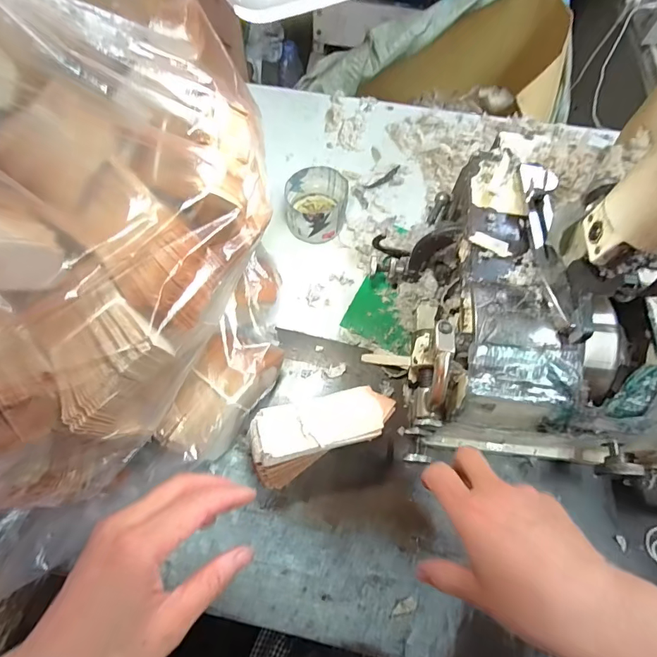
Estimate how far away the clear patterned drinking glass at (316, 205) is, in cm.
47.0
